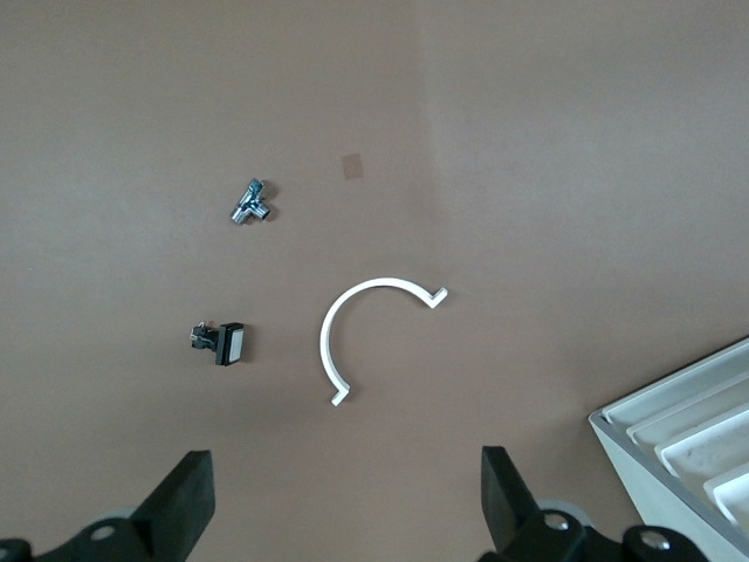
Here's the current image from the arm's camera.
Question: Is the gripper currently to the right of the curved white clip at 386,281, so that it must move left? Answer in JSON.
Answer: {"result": false}

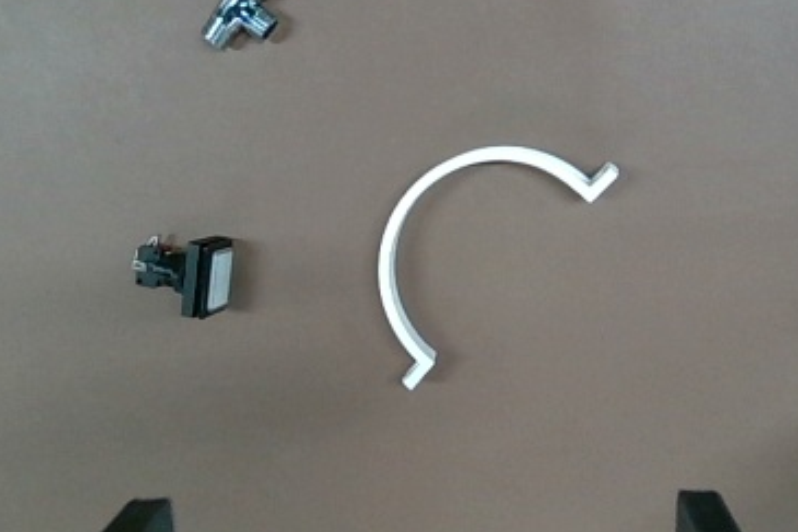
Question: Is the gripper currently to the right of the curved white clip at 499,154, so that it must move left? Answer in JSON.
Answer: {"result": false}

